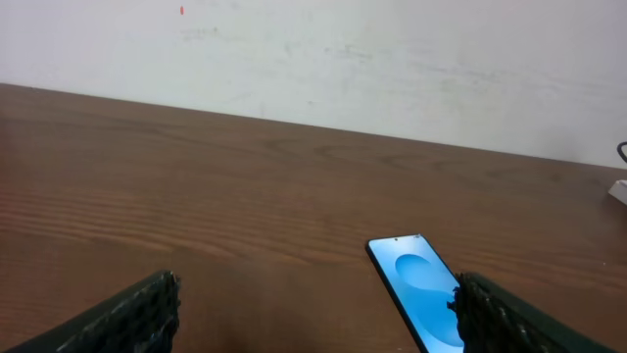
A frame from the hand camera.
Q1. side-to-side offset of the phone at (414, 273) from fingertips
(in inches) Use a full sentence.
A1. The TCP must translate sideways to align with the phone at (414, 273), by 3.9 in right.

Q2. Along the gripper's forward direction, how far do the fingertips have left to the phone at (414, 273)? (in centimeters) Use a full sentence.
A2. Projected onto the approach axis, the distance from the fingertips to the phone at (414, 273) comes to 17.5 cm.

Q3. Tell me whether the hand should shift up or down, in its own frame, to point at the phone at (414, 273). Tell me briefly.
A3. Move down.

